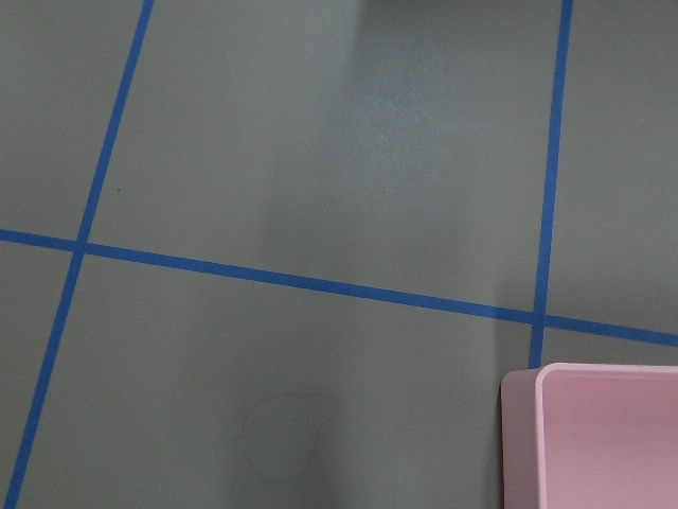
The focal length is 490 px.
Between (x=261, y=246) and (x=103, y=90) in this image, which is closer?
(x=261, y=246)

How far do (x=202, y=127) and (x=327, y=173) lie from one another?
124 mm

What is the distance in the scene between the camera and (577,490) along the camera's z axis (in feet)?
1.257

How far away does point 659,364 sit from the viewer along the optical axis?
402 mm

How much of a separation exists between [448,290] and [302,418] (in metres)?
0.162

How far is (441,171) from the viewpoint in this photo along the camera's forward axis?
17.25 inches

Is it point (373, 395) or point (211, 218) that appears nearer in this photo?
point (373, 395)

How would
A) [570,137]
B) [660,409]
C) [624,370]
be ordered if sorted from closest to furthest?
[624,370]
[660,409]
[570,137]

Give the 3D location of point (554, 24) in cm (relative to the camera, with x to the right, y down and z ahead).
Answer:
(20.3, -21.6, 46.4)

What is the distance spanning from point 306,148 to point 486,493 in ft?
1.066

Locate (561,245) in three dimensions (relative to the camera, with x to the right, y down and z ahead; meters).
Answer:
(0.191, -0.006, 0.423)

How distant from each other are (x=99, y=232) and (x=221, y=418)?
0.641ft

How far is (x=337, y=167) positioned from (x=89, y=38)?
0.899ft

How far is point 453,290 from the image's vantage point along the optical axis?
1.371 feet

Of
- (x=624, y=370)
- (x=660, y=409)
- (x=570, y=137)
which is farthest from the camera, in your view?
(x=570, y=137)

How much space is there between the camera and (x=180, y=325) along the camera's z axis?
0.417 metres

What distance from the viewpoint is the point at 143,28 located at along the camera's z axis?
0.473 m

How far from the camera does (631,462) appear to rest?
0.386 metres

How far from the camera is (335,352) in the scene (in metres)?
0.410

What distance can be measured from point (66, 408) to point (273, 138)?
0.953ft

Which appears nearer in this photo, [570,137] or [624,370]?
[624,370]

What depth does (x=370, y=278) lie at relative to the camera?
42.1 cm

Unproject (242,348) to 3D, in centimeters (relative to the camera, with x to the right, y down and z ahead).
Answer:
(-8.3, 8.0, 41.2)
